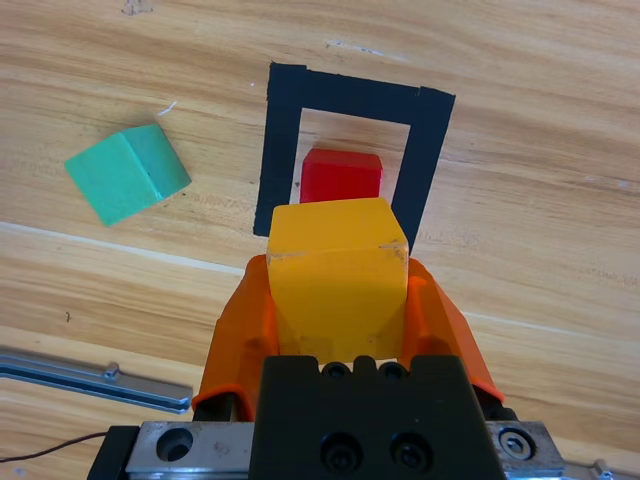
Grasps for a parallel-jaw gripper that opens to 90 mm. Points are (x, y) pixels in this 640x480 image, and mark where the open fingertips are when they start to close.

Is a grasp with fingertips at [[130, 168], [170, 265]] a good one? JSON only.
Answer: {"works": false, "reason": "finger_hits_object"}

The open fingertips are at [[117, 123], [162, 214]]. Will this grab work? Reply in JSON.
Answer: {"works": true}

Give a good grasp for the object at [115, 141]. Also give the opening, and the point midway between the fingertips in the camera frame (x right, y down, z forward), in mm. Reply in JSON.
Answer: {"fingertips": [[118, 114], [164, 220]], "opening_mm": 66, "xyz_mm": [-106, -47, 234]}

